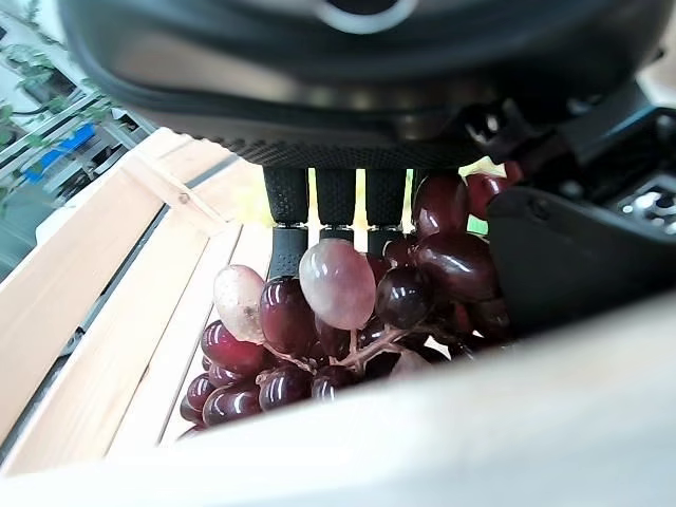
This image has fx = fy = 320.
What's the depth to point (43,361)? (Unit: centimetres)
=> 26.4 cm.
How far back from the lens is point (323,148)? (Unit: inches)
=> 2.8 in.
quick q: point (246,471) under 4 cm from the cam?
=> No.
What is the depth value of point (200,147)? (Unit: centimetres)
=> 38.7 cm.
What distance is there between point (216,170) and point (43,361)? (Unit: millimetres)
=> 260 mm.
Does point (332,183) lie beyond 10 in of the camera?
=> No.
